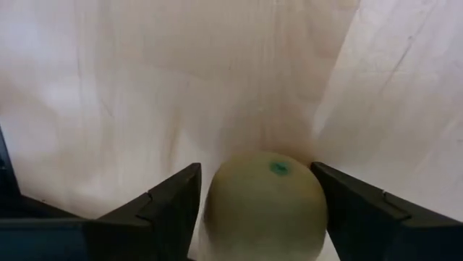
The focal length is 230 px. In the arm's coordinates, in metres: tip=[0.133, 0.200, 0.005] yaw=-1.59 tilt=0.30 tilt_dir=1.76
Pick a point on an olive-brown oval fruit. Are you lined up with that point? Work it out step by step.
Olive-brown oval fruit: pixel (264, 206)
Going straight down, the gripper lands at: (255, 172)
Gap right in the picture ≈ 0.009 m
Gap up in the picture ≈ 0.006 m (as if seen from straight overhead; perspective puts the point's pixel below the landing spot)
Picture right, in the arm's axes = (cos(yaw), sin(yaw)) = (cos(-1.59), sin(-1.59)) = (-0.019, -1.000)
Picture up, in the arm's axes = (-sin(yaw), cos(yaw)) = (1.000, -0.019)
Move = gap right * picture right + gap up * picture up = 0.009 * (-0.019, -1.000) + 0.006 * (1.000, -0.019) = (0.006, -0.009) m
New position = tip + move = (0.133, 0.200) + (0.006, -0.009) = (0.139, 0.191) m
Length of the move = sqrt(0.006^2 + (-0.009)^2) = 0.011 m
Lined up (within 0.02 m)? 0.011 < 0.02, so yes
